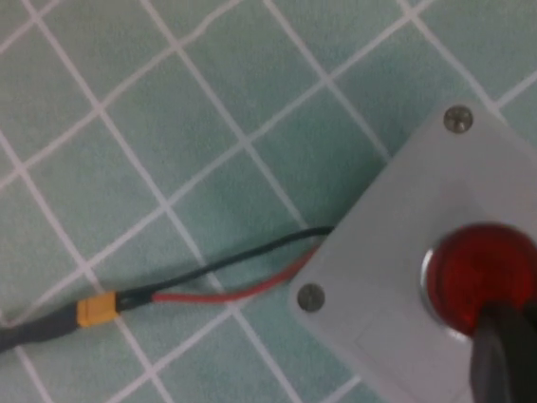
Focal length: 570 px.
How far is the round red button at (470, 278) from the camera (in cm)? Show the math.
True size: about 2.6 cm
Edge pixels: (429, 300), (535, 246)
Size in pixels = sqrt((535 - 429)^2 + (300 - 246)^2) = 119 px
Depth = focal length * true size / size in pixels = 570 * 2.6 / 119 = 12.5 cm
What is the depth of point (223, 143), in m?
0.229
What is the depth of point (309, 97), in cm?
22.6
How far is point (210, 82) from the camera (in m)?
0.233
